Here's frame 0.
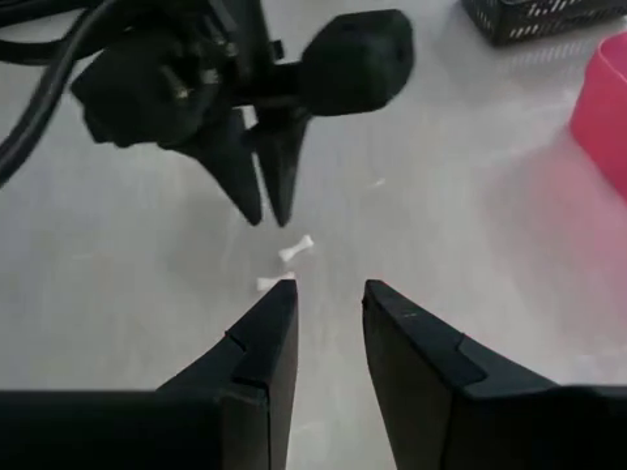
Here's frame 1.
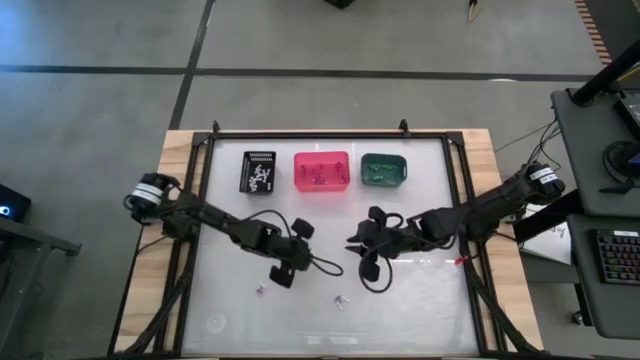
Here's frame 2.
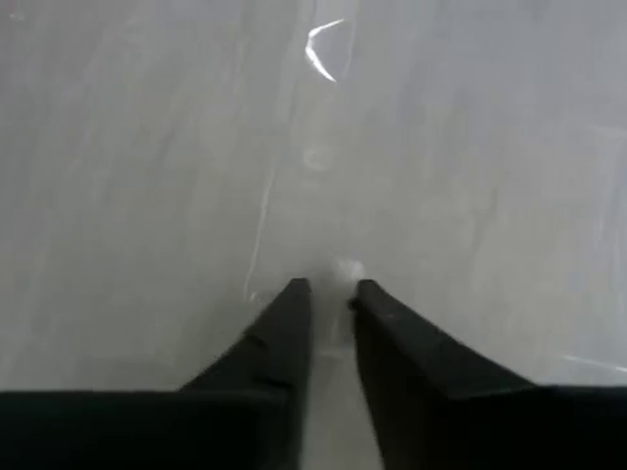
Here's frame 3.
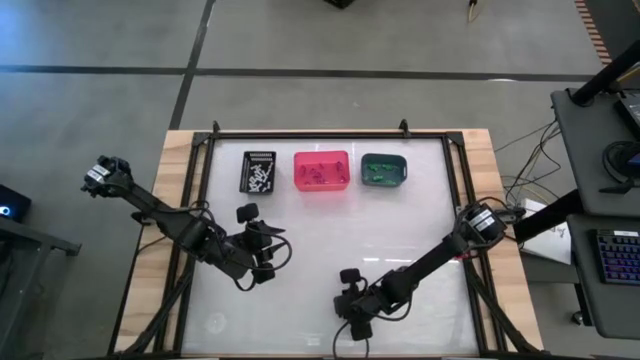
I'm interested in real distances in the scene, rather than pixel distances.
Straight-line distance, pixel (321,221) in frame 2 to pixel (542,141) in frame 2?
Approx. 6.7 cm
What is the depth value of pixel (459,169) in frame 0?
Approx. 31.8 cm
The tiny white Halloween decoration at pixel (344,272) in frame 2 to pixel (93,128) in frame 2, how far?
Approx. 7.4 cm
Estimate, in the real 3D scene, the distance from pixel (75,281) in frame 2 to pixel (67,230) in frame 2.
Approx. 1.3 cm
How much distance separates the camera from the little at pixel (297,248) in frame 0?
Approx. 29.5 cm
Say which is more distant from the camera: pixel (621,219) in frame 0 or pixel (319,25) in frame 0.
Pixel (319,25) in frame 0
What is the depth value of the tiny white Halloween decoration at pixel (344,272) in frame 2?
Approx. 10.4 cm
